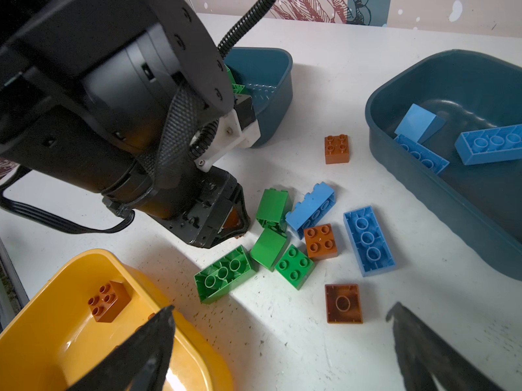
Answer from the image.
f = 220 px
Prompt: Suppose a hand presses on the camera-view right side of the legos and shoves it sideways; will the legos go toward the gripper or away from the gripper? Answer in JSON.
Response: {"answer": "toward the gripper"}

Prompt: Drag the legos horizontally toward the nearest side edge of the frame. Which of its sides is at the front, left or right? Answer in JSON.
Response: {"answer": "right"}

